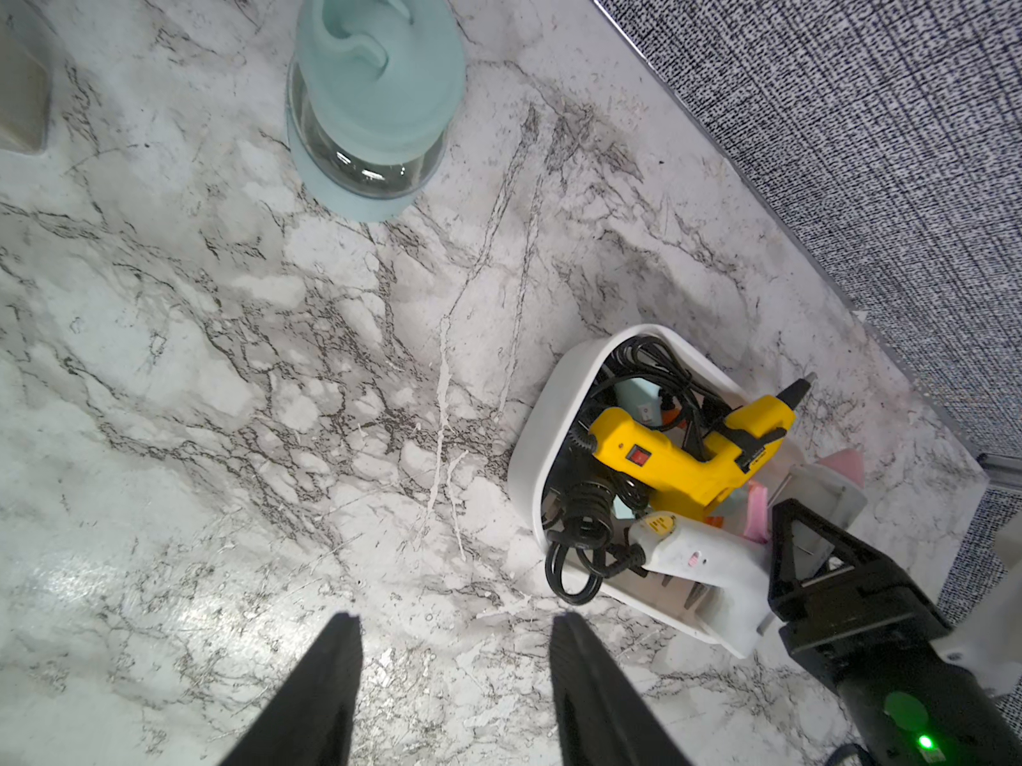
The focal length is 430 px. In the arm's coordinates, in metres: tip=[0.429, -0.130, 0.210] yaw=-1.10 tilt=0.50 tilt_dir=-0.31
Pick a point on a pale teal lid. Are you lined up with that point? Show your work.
Pale teal lid: pixel (378, 52)
Where the gripper would land: (338, 436)
Error right in the picture: about 0.006 m
Error up in the picture: about 0.159 m
Picture right, in the arm's axes = (cos(yaw), sin(yaw)) = (cos(-1.10), sin(-1.10)) = (0.454, -0.891)
Picture up, in the arm's axes = (-sin(yaw), cos(yaw)) = (0.891, 0.454)
Move = error right * picture right + error up * picture up = 0.006 * (0.454, -0.891) + 0.159 * (0.891, 0.454) = (0.144, 0.067) m
Goal = tip + move = (0.429, -0.130) + (0.144, 0.067) = (0.573, -0.063) m
Distance to move = sqrt(0.144^2 + 0.067^2) = 0.159 m
Lined up (within 0.02 m)? 0.159 >= 0.02, so no
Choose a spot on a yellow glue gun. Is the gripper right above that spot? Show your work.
Yellow glue gun: pixel (688, 485)
Where the gripper would land: (338, 436)
Error right in the picture: about 0.195 m
Error up in the picture: about -0.024 m
Picture right, in the arm's axes = (cos(yaw), sin(yaw)) = (cos(-1.10), sin(-1.10)) = (0.454, -0.891)
Picture up, in the arm's axes = (-sin(yaw), cos(yaw)) = (0.891, 0.454)
Move = error right * picture right + error up * picture up = 0.195 * (0.454, -0.891) + (-0.024) * (0.891, 0.454) = (0.067, -0.185) m
Goal = tip + move = (0.429, -0.130) + (0.067, -0.185) = (0.496, -0.315) m
Distance to move = sqrt(0.067^2 + (-0.185)^2) = 0.197 m
Lined up (within 0.02 m)? 0.197 >= 0.02, so no
